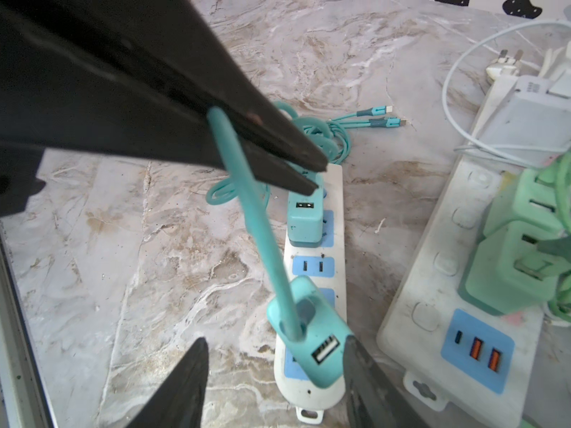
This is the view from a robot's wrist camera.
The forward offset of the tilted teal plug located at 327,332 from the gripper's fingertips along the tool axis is 0.008 m.
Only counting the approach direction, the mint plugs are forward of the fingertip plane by 0.039 m.
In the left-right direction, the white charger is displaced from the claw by 0.191 m right.
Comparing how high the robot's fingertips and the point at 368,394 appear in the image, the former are higher.
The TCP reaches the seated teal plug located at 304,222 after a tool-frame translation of 0.019 m right, 0.006 m up and 0.087 m forward.
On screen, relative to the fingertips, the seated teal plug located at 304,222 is higher.
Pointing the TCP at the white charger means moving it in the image up.
